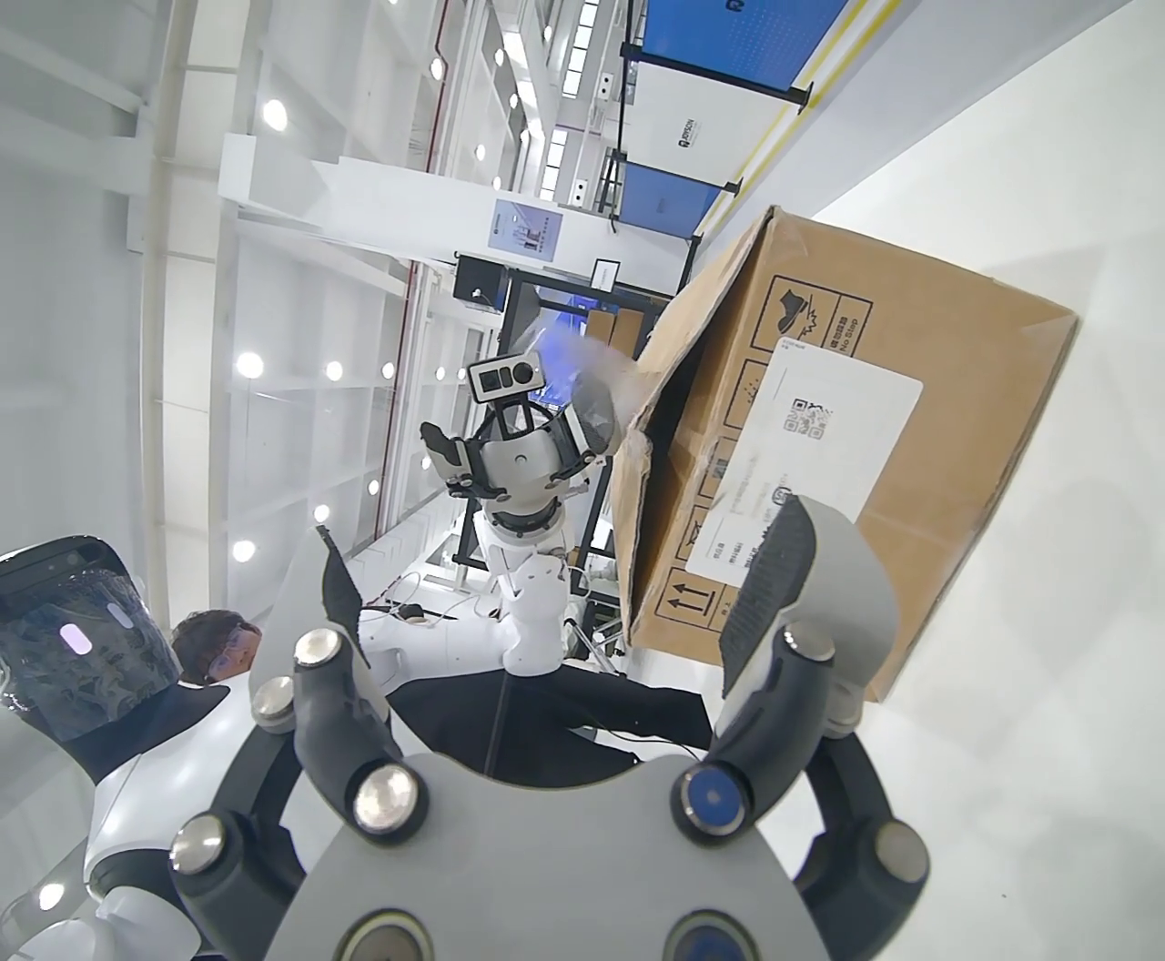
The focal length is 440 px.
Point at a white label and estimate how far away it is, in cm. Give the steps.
Pixel: (820, 457)
Edge pixels: (730, 586), (847, 356)
Size in pixels = sqrt((847 - 730)**2 + (586 - 356)**2) = 258 px
True size ~ 13.4 cm
Distance = focal length * true size / size in pixels = 440 * 13.4 / 258 = 22.9 cm
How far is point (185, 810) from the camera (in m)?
0.36
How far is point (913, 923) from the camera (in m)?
0.21
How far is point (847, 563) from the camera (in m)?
0.08
